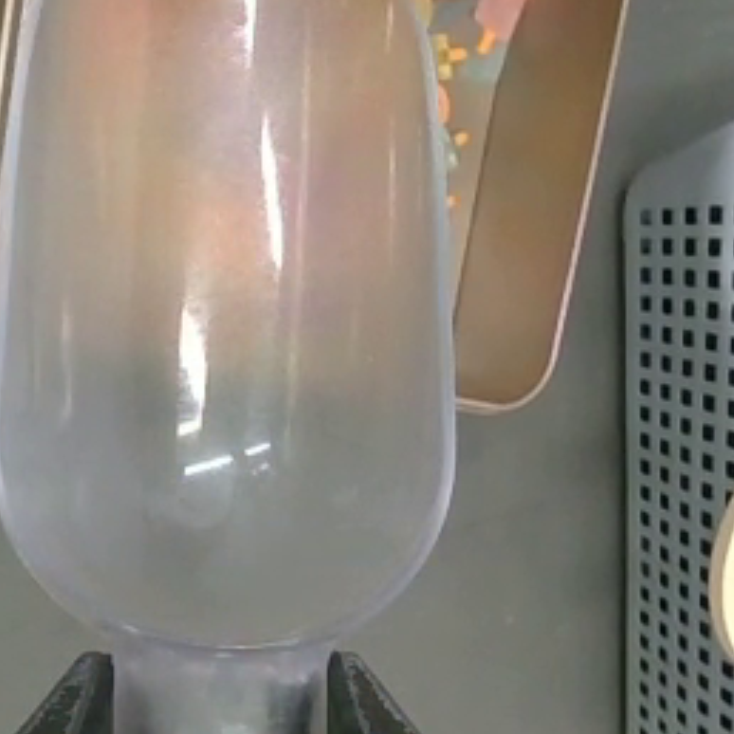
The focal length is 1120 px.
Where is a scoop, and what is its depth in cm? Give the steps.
Position in the image: (220, 385)
Edges: (12, 536), (433, 536)
Size in the image = 433 - 12 = 421 px
Physical size ≈ 5.4 cm
Distance from the camera = focal length · physical size / size in the image = 1120 · 5.4 / 421 = 14.4 cm
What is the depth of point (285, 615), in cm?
13.9
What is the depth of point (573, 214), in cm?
34.9
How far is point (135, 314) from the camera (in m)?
0.141
